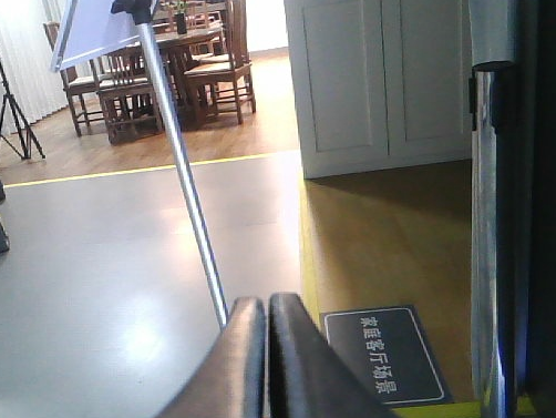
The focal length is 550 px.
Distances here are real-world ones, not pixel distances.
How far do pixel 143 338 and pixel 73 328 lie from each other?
0.326 meters

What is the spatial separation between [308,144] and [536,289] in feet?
6.579

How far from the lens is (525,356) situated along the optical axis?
1244 millimetres

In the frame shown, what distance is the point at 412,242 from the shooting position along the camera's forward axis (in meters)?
2.260

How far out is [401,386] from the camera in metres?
1.531

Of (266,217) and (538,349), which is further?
(266,217)

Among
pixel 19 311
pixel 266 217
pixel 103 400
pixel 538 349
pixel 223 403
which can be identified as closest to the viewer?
pixel 223 403

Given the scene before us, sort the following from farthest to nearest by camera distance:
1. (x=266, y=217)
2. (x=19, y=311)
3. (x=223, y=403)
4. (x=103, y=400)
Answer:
(x=266, y=217) > (x=19, y=311) > (x=103, y=400) > (x=223, y=403)

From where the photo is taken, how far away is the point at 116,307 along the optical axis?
7.118 ft

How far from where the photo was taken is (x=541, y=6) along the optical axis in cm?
100.0

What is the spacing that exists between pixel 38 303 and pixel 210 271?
5.037 feet

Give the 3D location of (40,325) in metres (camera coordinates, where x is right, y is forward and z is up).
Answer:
(-0.921, 2.136, -0.451)

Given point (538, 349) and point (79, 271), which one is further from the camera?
point (79, 271)

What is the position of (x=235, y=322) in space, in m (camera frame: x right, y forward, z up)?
(-0.008, 0.105, -0.021)

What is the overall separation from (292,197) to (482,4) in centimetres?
194.2

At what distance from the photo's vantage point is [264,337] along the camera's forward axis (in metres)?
0.099

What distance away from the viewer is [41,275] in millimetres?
2550

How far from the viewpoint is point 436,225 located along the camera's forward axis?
2.367 m

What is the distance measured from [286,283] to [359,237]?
1.419 ft

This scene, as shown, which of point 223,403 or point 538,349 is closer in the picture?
point 223,403

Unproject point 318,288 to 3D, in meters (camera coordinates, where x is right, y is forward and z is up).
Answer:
(0.150, 2.052, -0.296)

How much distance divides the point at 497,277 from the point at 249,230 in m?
1.754

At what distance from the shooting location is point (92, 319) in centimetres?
211.4
